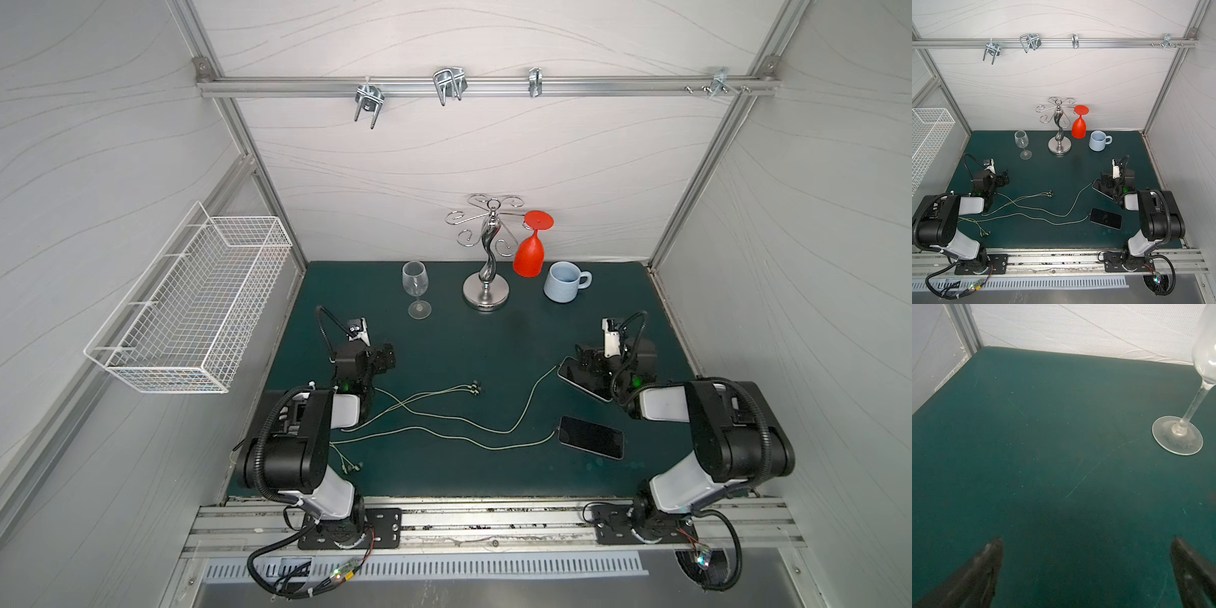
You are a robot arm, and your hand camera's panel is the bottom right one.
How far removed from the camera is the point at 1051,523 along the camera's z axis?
0.557ft

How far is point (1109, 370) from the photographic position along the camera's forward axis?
1.070ft

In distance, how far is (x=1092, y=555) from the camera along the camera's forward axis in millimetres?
151

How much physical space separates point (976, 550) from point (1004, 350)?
381 mm

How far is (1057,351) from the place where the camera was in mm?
386

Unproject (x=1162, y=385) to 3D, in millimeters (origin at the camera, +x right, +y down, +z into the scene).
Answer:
(181, -120, 287)

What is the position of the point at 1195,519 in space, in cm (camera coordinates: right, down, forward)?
(13.3, 6.0, 15.8)

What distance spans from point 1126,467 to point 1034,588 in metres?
0.143

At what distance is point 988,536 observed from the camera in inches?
6.68

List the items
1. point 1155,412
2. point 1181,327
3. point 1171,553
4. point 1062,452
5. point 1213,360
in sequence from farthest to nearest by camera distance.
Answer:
point 1181,327 > point 1155,412 > point 1062,452 > point 1213,360 > point 1171,553

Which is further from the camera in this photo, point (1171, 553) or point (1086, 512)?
point (1086, 512)

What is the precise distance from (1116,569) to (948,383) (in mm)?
371

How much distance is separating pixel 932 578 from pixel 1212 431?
1.140 ft

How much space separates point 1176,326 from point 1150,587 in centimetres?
42.1

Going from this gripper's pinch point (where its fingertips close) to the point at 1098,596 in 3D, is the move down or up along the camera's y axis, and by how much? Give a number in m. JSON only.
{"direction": "down", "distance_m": 0.056}

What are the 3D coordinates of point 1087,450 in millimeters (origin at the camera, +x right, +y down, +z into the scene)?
(31, -7, 217)

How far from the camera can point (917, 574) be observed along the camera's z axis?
15.9 centimetres

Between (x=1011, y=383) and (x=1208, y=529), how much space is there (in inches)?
13.41

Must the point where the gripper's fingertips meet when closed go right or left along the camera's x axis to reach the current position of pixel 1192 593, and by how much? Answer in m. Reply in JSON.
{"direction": "right", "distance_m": 0.048}

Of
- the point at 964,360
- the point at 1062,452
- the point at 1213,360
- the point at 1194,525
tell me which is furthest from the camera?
the point at 964,360

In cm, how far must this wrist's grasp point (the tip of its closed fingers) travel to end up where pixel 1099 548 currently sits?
6.8

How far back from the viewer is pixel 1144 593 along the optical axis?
13.2cm

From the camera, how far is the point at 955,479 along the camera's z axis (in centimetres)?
20.9

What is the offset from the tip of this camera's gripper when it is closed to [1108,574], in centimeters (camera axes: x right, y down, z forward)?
(2.5, 4.5, 4.6)

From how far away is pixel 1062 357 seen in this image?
364 millimetres

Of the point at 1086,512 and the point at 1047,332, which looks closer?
the point at 1086,512

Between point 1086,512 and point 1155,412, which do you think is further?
point 1155,412
